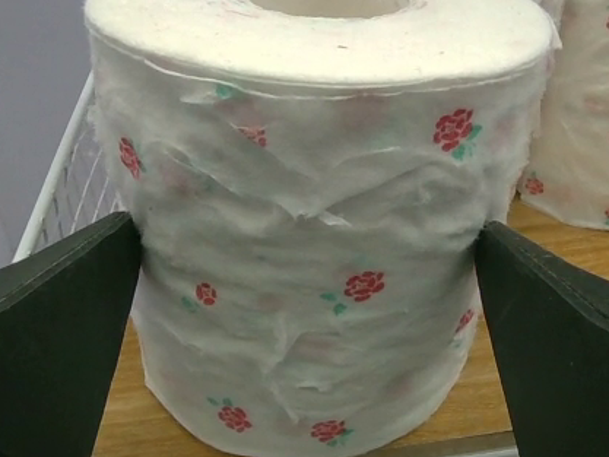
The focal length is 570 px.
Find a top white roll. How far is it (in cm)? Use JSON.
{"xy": [392, 22], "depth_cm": 12.5}
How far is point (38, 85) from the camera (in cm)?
57.5
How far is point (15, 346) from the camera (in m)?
0.083
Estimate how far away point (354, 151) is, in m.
0.106
